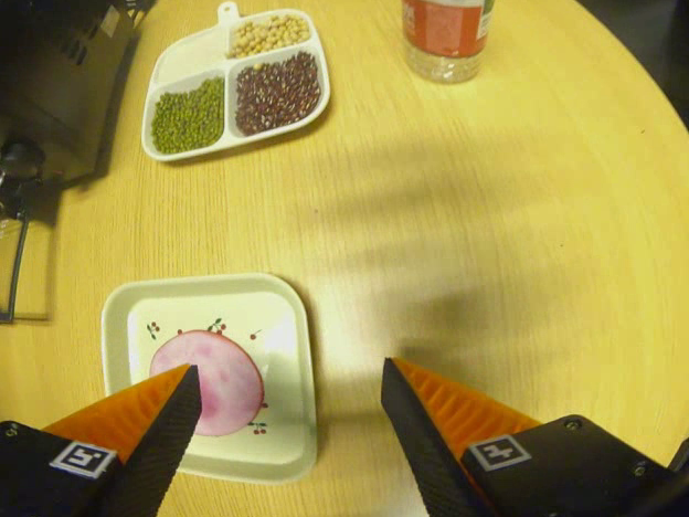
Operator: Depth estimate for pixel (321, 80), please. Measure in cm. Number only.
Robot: 21.7
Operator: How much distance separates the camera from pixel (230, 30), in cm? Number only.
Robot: 23.8
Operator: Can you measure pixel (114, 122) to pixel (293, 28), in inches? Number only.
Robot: 7.8
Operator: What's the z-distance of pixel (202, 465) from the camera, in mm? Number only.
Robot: 184
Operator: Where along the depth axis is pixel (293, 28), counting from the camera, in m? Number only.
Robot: 0.232
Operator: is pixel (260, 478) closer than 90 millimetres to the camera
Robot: No.
